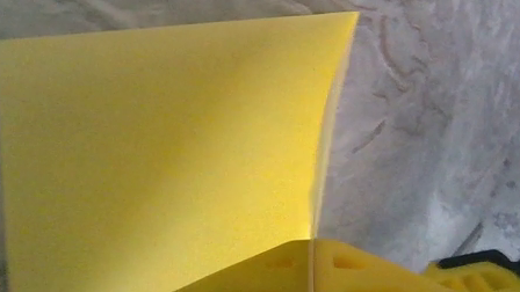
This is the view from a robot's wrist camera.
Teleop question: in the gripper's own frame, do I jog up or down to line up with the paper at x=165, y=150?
Up
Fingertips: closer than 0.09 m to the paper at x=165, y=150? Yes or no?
Yes
